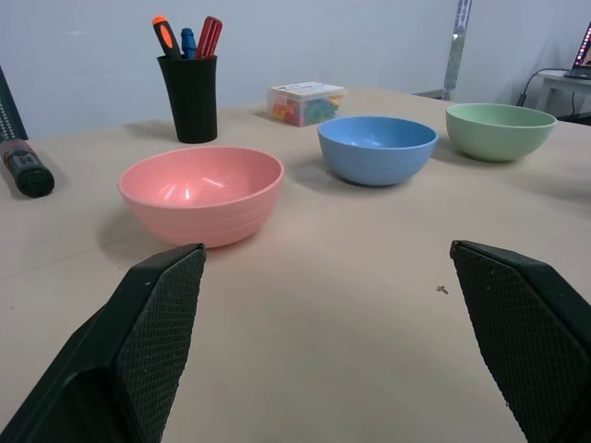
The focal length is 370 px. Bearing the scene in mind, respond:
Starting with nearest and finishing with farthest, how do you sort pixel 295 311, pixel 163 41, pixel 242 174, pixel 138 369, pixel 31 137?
pixel 138 369
pixel 295 311
pixel 242 174
pixel 163 41
pixel 31 137

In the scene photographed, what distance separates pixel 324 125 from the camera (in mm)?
451

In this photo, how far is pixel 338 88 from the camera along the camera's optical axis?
68.0cm

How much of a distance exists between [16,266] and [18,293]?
42 mm

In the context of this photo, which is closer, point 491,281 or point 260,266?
point 491,281

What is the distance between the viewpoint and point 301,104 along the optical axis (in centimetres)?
63.4

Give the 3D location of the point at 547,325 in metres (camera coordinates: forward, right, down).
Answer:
(0.064, 0.045, 0.018)

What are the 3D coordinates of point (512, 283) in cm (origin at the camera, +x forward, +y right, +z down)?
(7.5, 4.5, 1.2)

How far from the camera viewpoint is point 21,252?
1.020ft

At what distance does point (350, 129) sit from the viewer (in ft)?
1.610

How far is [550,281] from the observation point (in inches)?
2.74

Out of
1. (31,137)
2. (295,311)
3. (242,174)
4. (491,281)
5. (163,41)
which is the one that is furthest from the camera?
(31,137)

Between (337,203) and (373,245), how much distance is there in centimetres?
8.5

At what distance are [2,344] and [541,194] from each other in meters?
0.492

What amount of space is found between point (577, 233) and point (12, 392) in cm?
42.8

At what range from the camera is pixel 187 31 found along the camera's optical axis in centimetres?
53.9

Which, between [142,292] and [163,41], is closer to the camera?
[142,292]

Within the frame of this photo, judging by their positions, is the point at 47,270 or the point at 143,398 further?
the point at 47,270

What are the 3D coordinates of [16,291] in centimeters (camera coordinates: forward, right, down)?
(26.6, -20.8, 5.0)

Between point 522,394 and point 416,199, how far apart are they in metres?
0.325

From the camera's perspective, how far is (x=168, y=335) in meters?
0.074

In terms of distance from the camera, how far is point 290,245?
30.8cm
